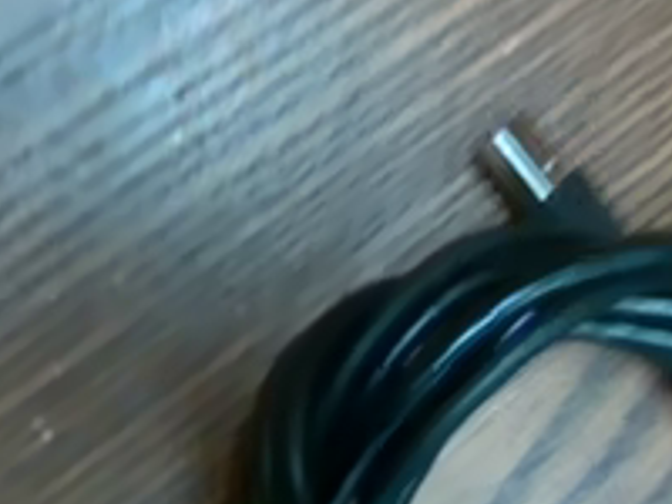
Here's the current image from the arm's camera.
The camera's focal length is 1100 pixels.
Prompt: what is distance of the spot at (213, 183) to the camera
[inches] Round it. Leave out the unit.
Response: 7

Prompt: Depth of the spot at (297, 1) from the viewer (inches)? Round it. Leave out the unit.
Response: 7

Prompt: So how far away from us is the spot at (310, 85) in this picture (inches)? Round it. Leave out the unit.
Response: 7

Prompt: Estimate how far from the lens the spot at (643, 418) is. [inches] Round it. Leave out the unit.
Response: 7

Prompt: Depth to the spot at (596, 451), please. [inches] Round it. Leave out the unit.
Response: 7

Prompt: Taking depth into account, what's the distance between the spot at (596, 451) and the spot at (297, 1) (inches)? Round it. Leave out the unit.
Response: 3

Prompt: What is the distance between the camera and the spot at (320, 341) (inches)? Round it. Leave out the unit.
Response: 7

